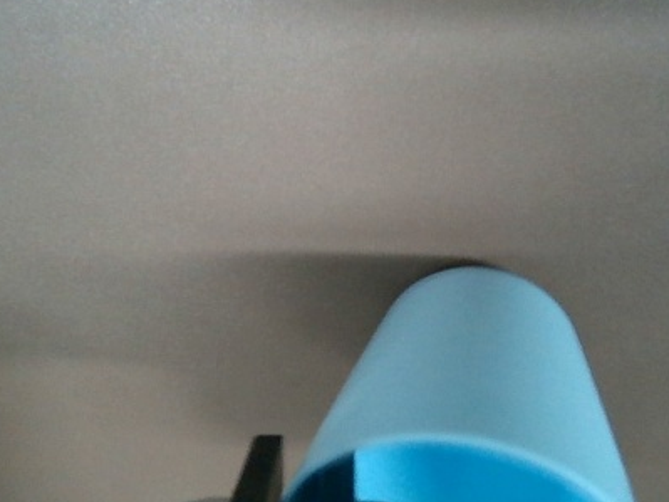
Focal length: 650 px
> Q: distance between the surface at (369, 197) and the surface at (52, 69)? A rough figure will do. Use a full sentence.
In the real scene, the surface at (369, 197) and the surface at (52, 69) are separated by 4 in, point to point.
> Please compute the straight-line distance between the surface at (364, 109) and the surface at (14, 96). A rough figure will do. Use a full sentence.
The surface at (14, 96) lies at a distance from the surface at (364, 109) of about 4 in.
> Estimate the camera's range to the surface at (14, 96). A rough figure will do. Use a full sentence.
As far as I can tell, the surface at (14, 96) is 7 in from the camera.
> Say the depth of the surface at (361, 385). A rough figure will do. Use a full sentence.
The camera is separated from the surface at (361, 385) by 6 in.
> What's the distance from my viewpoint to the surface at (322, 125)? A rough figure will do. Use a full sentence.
The estimated depth of the surface at (322, 125) from the camera is 7 in.
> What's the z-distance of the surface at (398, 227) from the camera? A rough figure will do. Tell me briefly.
The surface at (398, 227) sits 7 in from the camera.
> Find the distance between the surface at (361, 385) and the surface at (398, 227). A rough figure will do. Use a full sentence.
The surface at (398, 227) lies at a distance from the surface at (361, 385) of about 2 in.
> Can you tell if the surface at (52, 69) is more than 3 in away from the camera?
Yes
